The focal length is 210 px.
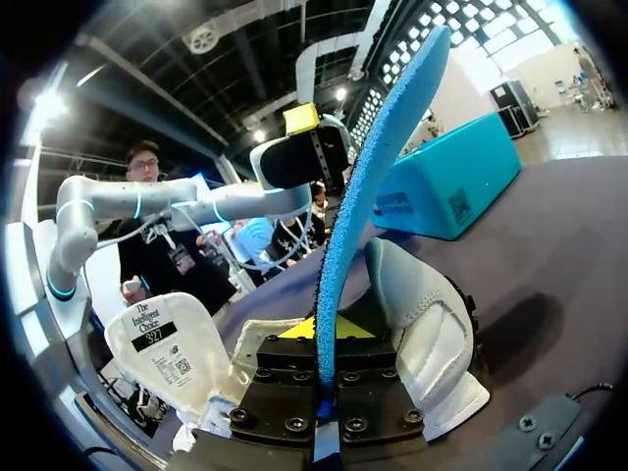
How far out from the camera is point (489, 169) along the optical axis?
26.8 centimetres

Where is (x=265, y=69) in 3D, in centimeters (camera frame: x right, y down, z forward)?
(-161.0, -442.7, 375.2)

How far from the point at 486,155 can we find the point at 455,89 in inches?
221.80

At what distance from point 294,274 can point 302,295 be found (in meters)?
0.229

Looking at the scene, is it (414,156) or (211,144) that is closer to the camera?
(414,156)

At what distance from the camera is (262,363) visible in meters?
0.072

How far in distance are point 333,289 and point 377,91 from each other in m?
8.162

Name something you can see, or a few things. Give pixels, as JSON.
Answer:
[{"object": "tongue", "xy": [161, 344]}]

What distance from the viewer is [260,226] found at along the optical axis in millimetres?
3087

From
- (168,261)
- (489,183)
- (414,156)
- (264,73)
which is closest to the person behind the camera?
(414,156)

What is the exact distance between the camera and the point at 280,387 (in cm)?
6.1

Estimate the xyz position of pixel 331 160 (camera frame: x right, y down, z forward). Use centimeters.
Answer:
(0.4, -9.3, 22.4)

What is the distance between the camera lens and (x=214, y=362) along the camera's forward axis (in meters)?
0.103

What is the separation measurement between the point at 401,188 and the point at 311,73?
6328mm

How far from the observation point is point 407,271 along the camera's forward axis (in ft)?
0.324

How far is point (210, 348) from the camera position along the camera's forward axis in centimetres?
10.6

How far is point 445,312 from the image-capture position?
0.087 m

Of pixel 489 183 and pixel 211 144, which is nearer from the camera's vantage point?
pixel 489 183
